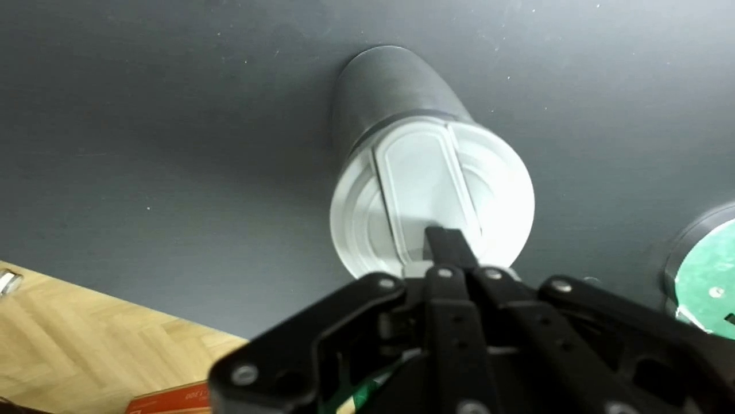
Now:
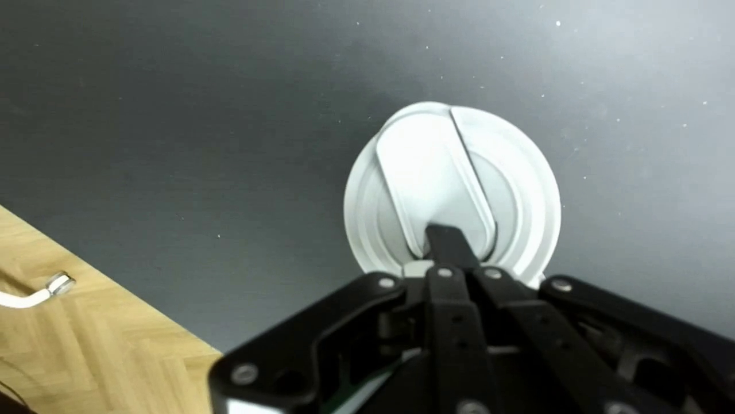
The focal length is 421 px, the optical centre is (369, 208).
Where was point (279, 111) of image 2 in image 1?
[175, 62]
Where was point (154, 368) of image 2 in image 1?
[134, 340]
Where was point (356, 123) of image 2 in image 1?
[263, 60]
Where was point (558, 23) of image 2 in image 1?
out of view
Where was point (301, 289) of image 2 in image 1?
[250, 243]
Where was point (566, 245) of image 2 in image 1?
hidden
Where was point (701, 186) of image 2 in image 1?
[616, 65]
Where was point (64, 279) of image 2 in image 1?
[9, 277]
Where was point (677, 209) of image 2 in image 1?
[597, 92]
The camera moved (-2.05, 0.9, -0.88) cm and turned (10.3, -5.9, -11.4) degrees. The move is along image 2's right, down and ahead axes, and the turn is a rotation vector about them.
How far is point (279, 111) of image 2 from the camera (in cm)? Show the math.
Match in image 1: (175, 62)
Lens distortion: small
Without the rotation = (175, 62) rotated by (-10.3, 5.9, 11.4) degrees = (256, 118)
Disparity in x = 256 - 279 = -23 px
Pixels from centre = 256 - 369 = -113 px
Depth = (focal length × move right - pixels from centre × move ahead) / disparity = (421 × (-2.05) - (-113) × (-0.88)) / (-23) = (-863.05 - 99.44) / (-23) = -962.49 / (-23) = 41.8 cm
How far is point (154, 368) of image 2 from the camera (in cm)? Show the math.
Match in image 1: (134, 340)
Lens distortion: small
Without the rotation = (134, 340) rotated by (-10.3, 5.9, 11.4) degrees = (146, 371)
Disparity in x = 146 - 154 = -8 px, too small to triangulate
Depth ≈ 144.9 cm
